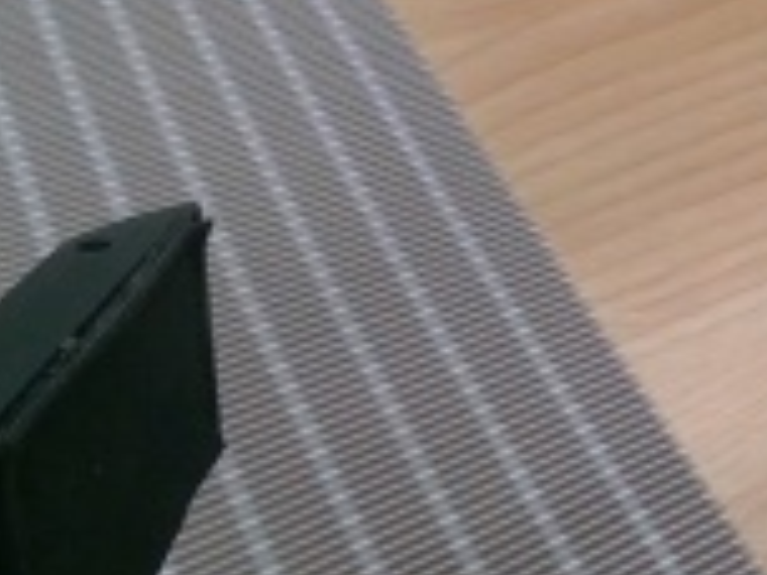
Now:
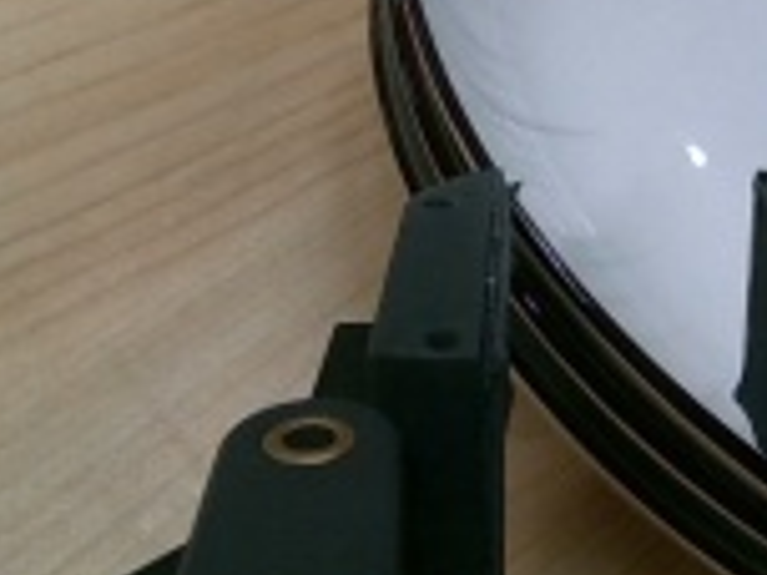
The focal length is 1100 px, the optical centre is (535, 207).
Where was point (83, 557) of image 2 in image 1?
out of view
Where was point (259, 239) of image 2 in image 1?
out of view
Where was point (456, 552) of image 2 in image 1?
on the gripper
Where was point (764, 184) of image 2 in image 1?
on the gripper
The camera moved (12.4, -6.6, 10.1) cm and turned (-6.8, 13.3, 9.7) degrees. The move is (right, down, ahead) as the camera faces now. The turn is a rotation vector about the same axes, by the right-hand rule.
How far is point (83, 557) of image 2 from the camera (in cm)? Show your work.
Match in image 1: out of view, so can't triangulate
Depth ≈ 12.7 cm
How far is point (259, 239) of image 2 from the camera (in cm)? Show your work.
Match in image 1: out of view, so can't triangulate
Depth ≈ 15.6 cm
